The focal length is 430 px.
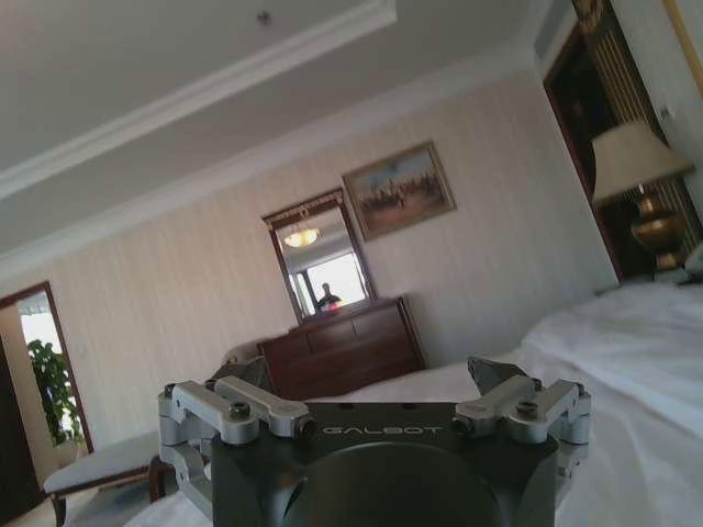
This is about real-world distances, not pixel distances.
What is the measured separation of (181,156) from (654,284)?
3.195 m

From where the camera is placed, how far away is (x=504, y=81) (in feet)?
11.273

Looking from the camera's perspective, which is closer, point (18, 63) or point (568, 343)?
point (568, 343)

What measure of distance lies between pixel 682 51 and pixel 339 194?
2360 millimetres

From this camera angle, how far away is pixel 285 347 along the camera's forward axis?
10.610ft

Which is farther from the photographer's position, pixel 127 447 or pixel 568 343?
pixel 127 447

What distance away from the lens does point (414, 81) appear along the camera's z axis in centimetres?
349.8

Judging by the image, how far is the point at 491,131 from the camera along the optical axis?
11.315 ft

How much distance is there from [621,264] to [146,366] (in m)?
4.067

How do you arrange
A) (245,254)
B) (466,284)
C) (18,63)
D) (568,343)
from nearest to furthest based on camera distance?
(568,343) < (18,63) < (466,284) < (245,254)

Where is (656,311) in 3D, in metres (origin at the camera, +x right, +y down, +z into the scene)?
(0.746, 0.104, 1.029)

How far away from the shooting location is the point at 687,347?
2.295 ft

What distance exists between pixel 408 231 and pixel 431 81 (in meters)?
1.234

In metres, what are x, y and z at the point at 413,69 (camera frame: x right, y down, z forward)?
(0.518, -1.538, 3.320)

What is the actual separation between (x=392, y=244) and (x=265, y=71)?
1625 mm

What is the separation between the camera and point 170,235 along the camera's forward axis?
3971 millimetres

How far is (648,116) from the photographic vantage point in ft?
7.161

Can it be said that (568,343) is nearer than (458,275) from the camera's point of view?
Yes

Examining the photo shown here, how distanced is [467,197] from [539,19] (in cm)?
133.2

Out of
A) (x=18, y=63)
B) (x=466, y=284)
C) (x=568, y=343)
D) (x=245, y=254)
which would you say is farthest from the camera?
(x=245, y=254)

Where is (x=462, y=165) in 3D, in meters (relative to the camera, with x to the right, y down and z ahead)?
(0.943, -0.834, 3.487)

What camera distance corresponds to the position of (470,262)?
11.328ft

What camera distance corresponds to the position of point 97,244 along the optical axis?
13.505ft
